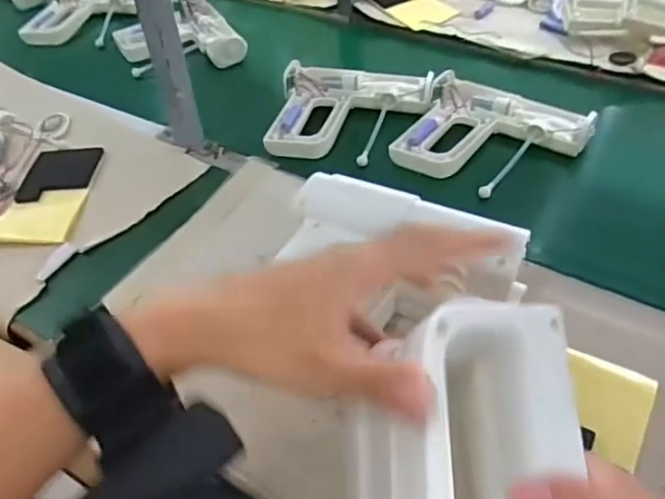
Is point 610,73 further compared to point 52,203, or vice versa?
point 610,73

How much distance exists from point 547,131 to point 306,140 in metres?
0.311

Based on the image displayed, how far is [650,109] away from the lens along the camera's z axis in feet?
2.721

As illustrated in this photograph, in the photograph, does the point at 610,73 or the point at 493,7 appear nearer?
the point at 610,73

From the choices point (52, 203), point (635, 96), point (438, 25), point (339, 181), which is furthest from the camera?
point (438, 25)

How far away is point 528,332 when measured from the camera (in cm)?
27.3

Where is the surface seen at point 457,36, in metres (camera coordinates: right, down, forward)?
(0.204, -0.348, 0.949)

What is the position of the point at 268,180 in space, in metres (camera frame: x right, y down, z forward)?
(-0.081, -0.087, 0.724)

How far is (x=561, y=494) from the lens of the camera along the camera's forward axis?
239mm

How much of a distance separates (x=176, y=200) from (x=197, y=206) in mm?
30

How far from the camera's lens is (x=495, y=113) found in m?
0.789

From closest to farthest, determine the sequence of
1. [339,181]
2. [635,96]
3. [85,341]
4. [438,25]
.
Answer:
[85,341] < [339,181] < [635,96] < [438,25]

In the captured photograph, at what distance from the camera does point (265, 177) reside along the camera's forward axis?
0.731 metres

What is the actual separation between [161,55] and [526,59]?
549 mm

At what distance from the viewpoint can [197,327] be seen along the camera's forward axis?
9.94 inches

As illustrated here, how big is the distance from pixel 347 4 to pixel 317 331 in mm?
913

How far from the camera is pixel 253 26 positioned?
3.870 ft

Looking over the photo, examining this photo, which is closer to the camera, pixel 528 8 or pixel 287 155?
pixel 287 155

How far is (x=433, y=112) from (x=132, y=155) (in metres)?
0.419

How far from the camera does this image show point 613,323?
0.536 metres

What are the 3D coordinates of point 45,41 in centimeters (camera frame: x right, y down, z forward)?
(-54.0, -39.2, 109.1)

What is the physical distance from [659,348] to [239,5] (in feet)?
3.341

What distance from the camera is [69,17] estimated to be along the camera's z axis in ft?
3.632
